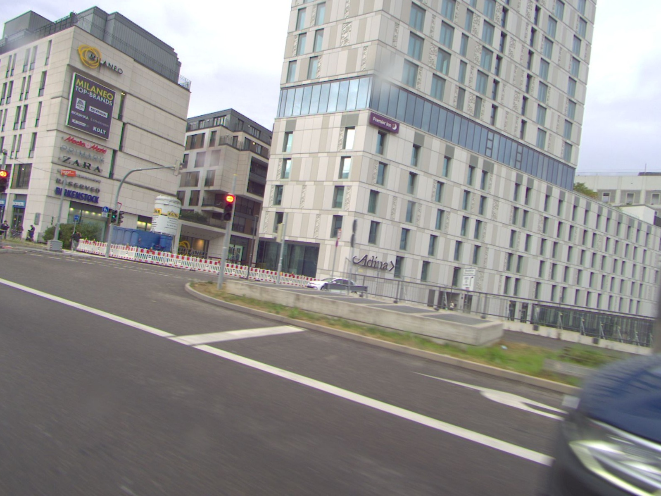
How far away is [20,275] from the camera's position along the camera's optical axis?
11.2 meters

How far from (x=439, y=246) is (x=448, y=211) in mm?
4068

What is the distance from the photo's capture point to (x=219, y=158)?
61.9m

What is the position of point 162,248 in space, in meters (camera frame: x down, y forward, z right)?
(0.03, 33.41, -13.69)

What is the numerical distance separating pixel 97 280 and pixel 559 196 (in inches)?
2334

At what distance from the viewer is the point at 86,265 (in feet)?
58.0

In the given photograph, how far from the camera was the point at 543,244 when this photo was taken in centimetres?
5578

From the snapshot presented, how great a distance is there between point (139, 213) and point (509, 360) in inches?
1943

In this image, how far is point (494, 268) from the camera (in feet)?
164

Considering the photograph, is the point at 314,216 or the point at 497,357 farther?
the point at 314,216

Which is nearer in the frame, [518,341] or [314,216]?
[518,341]

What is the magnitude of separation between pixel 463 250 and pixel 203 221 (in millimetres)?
36001

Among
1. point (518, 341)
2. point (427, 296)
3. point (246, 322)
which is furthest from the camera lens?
point (427, 296)

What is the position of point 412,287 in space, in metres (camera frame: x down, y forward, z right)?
(4.03, 43.32, 8.82)

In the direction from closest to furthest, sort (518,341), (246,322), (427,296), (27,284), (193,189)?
(246,322), (27,284), (518,341), (427,296), (193,189)

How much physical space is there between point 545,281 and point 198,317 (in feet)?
187

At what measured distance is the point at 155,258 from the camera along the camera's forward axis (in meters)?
33.1

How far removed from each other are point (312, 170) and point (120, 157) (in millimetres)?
22510

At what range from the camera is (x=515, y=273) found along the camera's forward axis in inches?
2053

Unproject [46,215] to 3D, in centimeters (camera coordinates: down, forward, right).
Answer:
(-306, 4110, -2837)

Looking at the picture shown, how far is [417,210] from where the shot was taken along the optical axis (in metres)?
43.5

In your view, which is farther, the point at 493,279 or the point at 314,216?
the point at 493,279

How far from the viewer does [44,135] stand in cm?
4268
